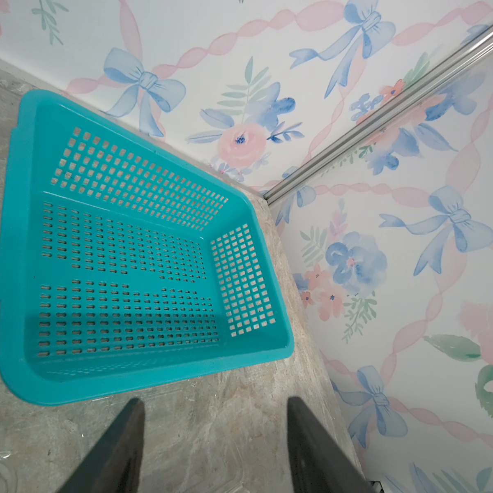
On which side, left or right, of the fingers is the teal perforated plastic basket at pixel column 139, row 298? Reply in plain English.
With respect to the fingers, the teal perforated plastic basket is located on the left.
